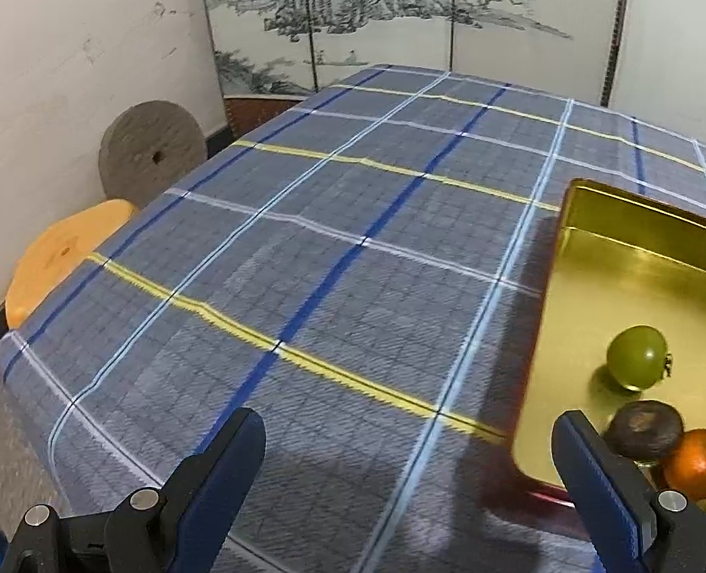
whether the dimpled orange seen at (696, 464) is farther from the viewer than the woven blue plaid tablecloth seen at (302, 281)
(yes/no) no
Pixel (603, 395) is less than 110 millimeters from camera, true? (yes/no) no
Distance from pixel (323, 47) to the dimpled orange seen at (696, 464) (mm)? Roughly 1458 millimeters.
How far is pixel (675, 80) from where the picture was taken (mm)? 618 millimeters, roughly.
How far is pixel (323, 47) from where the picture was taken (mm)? Roughly 1250 millimeters from the viewpoint.
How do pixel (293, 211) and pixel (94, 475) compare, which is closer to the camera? Pixel (94, 475) is nearer.
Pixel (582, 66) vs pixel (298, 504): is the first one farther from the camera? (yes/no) yes
